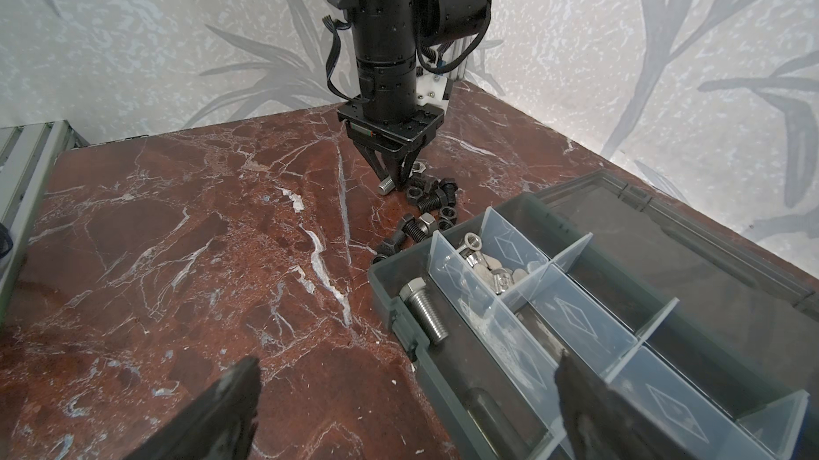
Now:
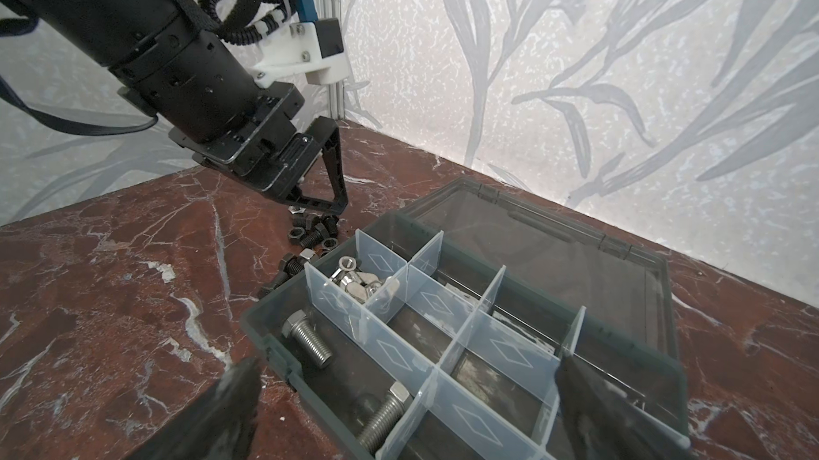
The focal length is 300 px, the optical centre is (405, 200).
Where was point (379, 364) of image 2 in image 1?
[497, 362]
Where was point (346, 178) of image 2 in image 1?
[464, 144]
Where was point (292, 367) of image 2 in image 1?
[418, 339]
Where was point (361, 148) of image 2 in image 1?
[481, 115]
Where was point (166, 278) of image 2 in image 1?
[296, 208]
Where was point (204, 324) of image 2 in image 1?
[327, 262]
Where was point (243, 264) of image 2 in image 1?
[362, 212]
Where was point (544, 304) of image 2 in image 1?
[724, 363]
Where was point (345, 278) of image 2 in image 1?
[470, 257]
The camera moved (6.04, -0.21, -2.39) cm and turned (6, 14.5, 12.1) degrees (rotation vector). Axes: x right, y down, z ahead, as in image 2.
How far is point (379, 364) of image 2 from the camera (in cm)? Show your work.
Match in image 1: (497, 362)
Lens distortion: small, but non-square pixels can throw off triangulation
Estimated depth: about 25.6 cm
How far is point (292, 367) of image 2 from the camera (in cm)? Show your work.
Match in image 1: (418, 339)
Lens distortion: small, but non-square pixels can throw off triangulation
Estimated depth: about 21.2 cm
